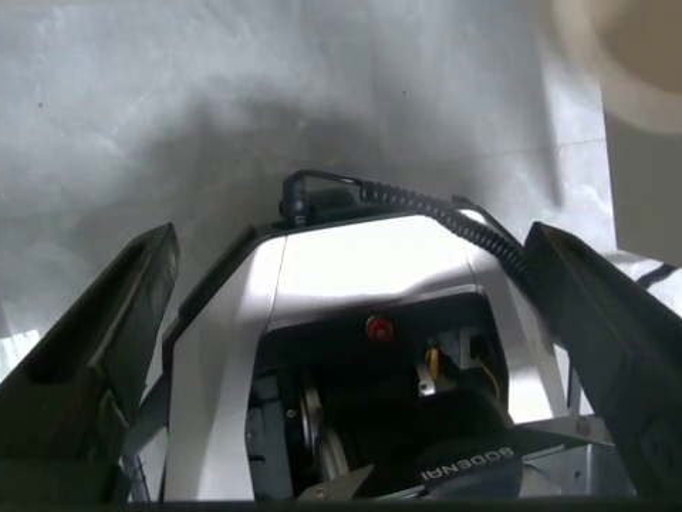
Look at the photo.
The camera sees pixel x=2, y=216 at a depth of 568 mm.
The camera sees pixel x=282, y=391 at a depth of 517 mm.
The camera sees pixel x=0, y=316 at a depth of 600 mm.
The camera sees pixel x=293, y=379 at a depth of 517 mm.
